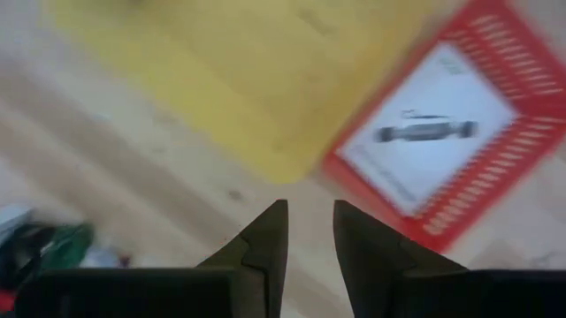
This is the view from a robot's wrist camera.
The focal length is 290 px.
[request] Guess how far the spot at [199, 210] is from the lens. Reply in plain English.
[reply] The distance from the camera to the spot at [199, 210] is 25.7 centimetres.
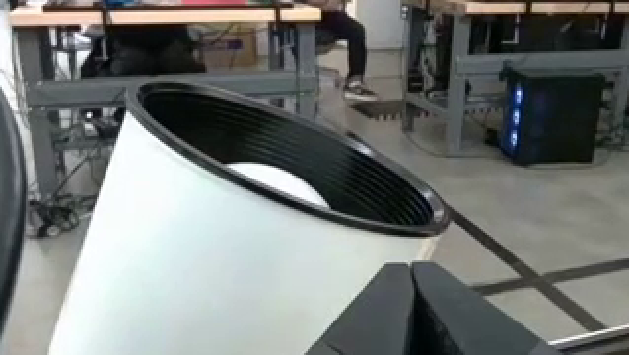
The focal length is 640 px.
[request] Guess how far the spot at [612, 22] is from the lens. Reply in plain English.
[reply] The distance from the camera to the spot at [612, 22] is 349.6 centimetres.
